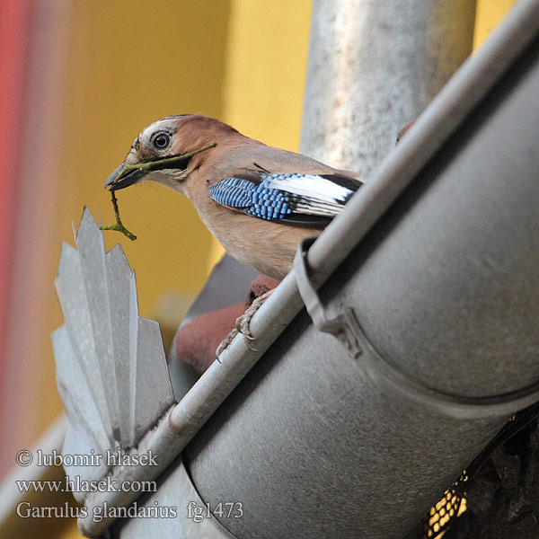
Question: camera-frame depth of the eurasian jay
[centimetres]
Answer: The depth is 68.3 cm.

